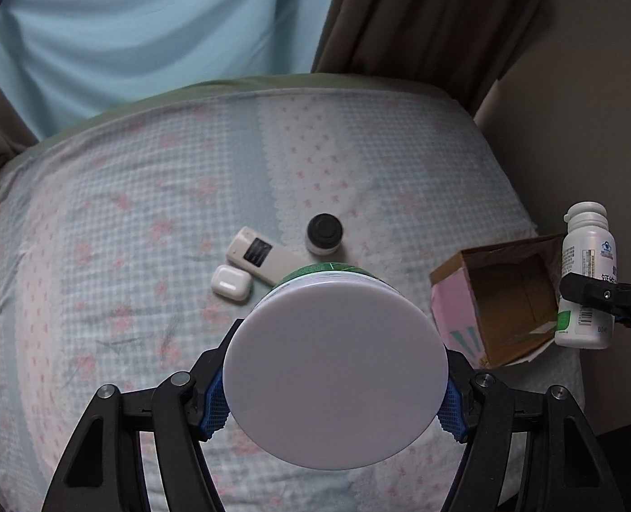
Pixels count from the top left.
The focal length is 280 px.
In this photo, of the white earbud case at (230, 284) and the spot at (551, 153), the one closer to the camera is the white earbud case at (230, 284).
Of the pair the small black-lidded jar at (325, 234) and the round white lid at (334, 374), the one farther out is the small black-lidded jar.
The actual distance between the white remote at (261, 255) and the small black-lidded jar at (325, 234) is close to 9.1 centimetres.
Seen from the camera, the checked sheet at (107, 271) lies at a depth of 34.8 centimetres.
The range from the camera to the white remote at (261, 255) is 37.8 centimetres.
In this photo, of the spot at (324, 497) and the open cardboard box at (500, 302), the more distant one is the open cardboard box at (500, 302).
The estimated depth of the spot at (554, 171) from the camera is 52.1 centimetres.
